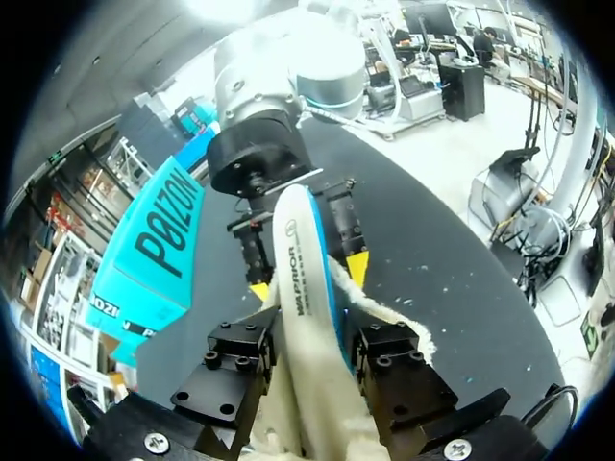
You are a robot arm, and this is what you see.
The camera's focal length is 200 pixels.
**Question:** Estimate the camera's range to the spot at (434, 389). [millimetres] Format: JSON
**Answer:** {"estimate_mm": 44}

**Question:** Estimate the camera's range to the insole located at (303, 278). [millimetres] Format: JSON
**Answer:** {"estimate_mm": 112}

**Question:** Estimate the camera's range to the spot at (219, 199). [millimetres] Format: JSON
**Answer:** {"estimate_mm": 420}

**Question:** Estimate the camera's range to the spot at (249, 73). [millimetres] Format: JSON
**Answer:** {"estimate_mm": 154}

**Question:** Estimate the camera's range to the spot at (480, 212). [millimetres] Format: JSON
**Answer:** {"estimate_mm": 696}

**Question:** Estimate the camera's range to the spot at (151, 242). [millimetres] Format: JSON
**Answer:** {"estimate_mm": 258}

